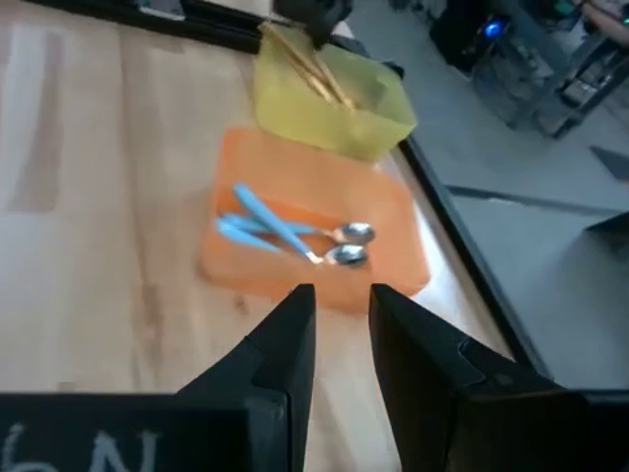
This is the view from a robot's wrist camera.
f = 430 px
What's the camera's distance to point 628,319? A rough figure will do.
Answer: 88 in
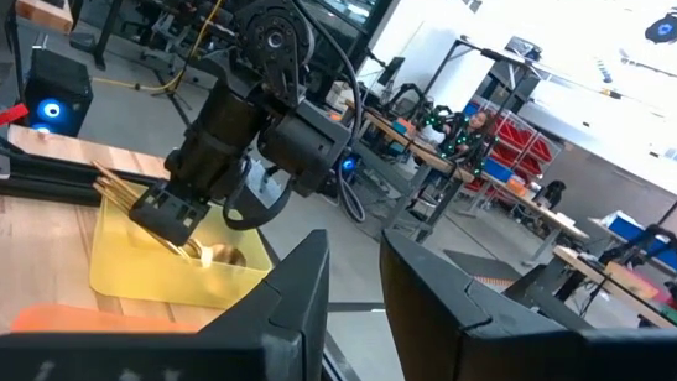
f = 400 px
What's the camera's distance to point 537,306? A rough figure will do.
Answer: 102 in
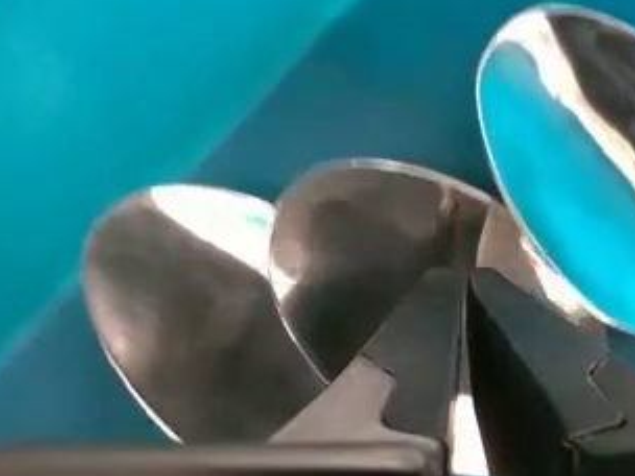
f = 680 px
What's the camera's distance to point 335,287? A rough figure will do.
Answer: 5 in
